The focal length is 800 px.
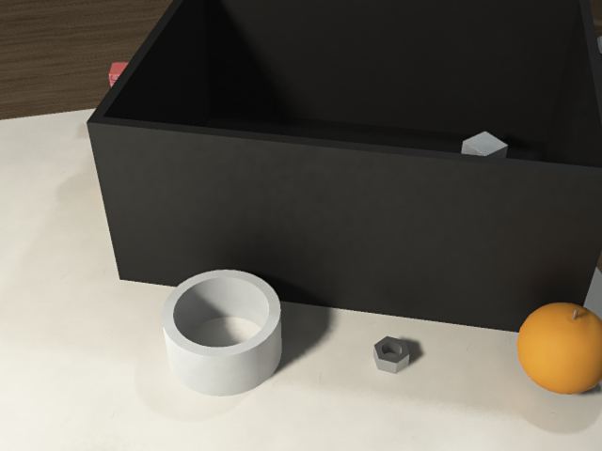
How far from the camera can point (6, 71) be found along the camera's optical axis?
248.5 cm

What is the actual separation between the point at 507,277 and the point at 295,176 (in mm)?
189

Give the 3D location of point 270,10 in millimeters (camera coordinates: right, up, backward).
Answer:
(-32, 228, -845)

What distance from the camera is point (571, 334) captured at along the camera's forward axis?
0.589m

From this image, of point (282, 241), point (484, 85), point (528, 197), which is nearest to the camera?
point (528, 197)

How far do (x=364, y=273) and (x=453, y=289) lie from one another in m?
0.075

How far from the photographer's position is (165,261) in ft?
2.294

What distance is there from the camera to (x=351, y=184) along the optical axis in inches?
23.88

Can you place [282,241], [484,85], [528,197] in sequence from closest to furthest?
[528,197] < [282,241] < [484,85]

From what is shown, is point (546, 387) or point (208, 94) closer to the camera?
point (546, 387)

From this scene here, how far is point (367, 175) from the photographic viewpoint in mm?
598

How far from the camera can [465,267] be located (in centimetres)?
63.9

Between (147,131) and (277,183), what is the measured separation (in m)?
0.107

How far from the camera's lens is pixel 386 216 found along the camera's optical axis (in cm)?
62.0

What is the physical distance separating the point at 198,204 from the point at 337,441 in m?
0.217

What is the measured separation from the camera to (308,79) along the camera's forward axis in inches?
35.03

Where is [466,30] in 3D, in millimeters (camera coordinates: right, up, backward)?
(170, 201, -818)

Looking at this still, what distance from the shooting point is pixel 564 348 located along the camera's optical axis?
58.7cm

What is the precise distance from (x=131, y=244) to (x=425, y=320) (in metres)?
0.264

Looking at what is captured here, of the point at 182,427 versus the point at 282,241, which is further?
the point at 282,241

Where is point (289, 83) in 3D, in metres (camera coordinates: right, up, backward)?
(-0.013, 0.161, -0.897)

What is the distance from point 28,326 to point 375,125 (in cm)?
44.1

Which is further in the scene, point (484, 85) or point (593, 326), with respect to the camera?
point (484, 85)
